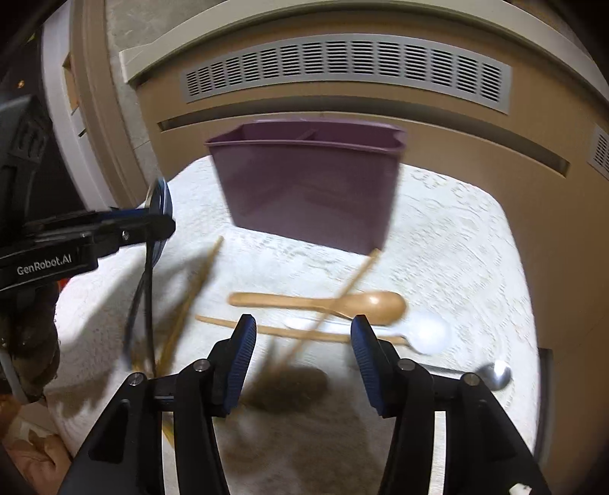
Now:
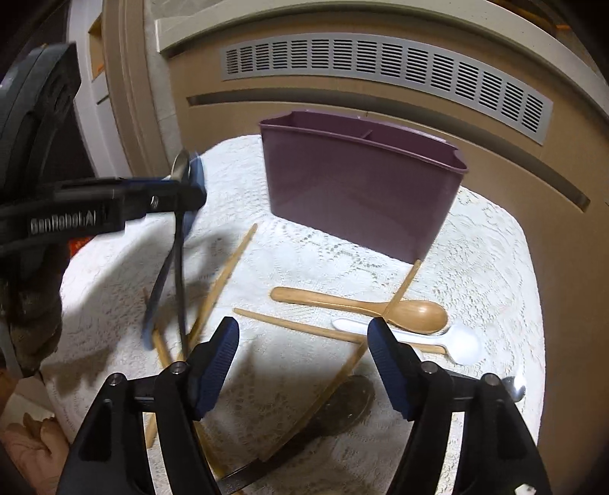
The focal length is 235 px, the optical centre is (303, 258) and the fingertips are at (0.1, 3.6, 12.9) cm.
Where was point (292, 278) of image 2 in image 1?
[249, 283]
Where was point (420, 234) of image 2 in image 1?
[372, 223]
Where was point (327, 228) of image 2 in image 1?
[284, 231]
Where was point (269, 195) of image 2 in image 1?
[228, 208]
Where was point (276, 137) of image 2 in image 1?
[227, 152]
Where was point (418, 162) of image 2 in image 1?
[356, 152]
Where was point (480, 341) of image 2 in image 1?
[450, 327]
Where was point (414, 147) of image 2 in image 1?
[359, 138]
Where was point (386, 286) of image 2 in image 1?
[340, 280]
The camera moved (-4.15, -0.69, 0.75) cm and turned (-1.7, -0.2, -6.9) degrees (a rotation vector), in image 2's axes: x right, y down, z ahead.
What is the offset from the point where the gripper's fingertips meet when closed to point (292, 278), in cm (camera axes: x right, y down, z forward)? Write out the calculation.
Match in image 1: (249, 283)
Lens distortion: small
Without the rotation = (249, 283) rotated by (1.7, 0.2, 6.9) degrees = (248, 269)
Parallax in x = 248 - 292 = -44 px
Pixels from centre = 248 - 303 = -55 px
Depth = (focal length * move right - pixels from centre * move ahead) / parallax = (235 * (-4.15) - (-55) * 0.75) / (-44) = (-975.25 - (-41.25)) / (-44) = -934 / (-44) = 21.2 cm
Right of the camera = (x - centre x) * depth / focal length = (292 - 303) * 21.2 / 235 = -1.0 cm
Down from the camera = (y - centre y) * depth / focal length = (278 - 258) * 21.2 / 235 = 1.8 cm
Offset = (right, down, depth) - fingertips = (-1.0, 1.8, 21.2) - (0.1, 3.6, 12.9) = (-1.1, -1.8, 8.3) cm
Between the fingers? no
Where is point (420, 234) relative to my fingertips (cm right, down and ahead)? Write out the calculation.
Match in image 1: (372, 223)
Lens distortion: too large to triangulate
Depth: about 18.8 cm
Right of the camera: about 10.3 cm
Down from the camera: about -2.1 cm
Offset = (right, down, depth) - fingertips = (10.3, -2.1, 18.8) - (0.1, 3.6, 12.9) = (10.2, -5.7, 5.9) cm
Between the fingers? no
